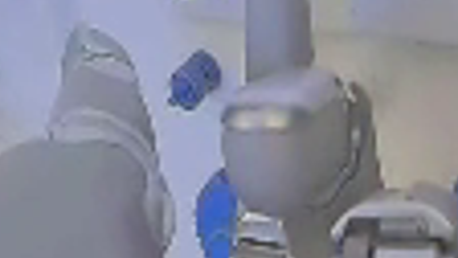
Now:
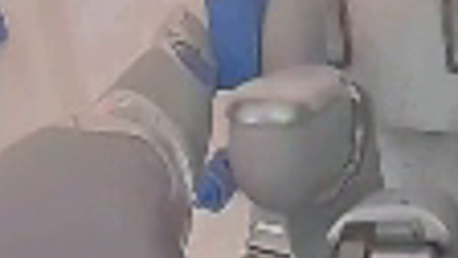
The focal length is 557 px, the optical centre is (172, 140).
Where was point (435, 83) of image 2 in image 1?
out of view
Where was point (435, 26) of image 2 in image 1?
out of view
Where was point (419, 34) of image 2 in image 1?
out of view
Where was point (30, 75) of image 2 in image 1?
out of view
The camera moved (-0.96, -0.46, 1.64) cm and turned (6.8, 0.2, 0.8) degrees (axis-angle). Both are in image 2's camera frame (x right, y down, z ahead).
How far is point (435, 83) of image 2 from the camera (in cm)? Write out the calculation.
Same point in image 1: out of view, so can't triangulate
Depth by eye ≈ 12.7 cm
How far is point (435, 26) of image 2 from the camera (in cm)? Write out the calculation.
Same point in image 1: out of view, so can't triangulate
Depth by eye ≈ 12.2 cm
